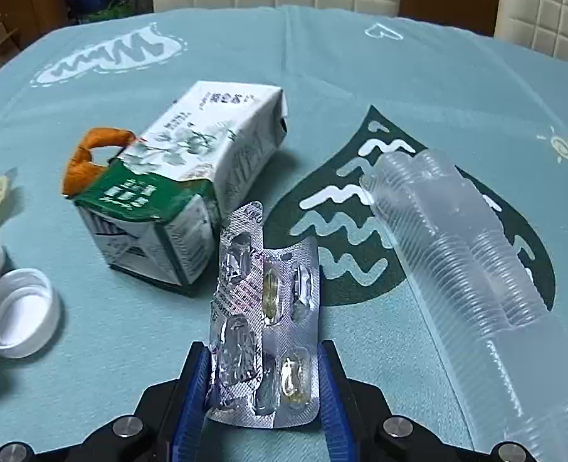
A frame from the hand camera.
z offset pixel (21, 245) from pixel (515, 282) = 0.032 meters
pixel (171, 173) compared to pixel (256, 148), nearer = Pixel (171, 173)
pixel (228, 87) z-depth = 0.188 meters
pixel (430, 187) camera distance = 0.165 meters
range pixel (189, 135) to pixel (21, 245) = 0.105 meters
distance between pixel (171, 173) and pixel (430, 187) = 0.111 meters
